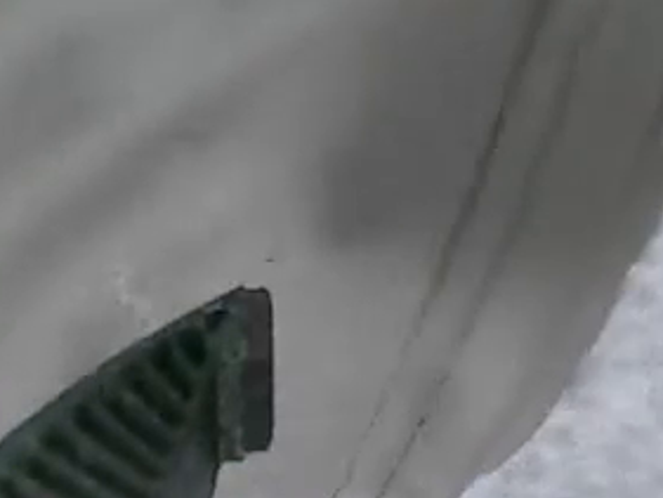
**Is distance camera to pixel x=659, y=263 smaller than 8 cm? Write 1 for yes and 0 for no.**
0

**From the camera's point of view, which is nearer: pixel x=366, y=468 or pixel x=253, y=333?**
pixel x=253, y=333

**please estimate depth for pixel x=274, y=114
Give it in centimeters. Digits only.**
16.6

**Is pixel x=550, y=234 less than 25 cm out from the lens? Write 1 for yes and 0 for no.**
1

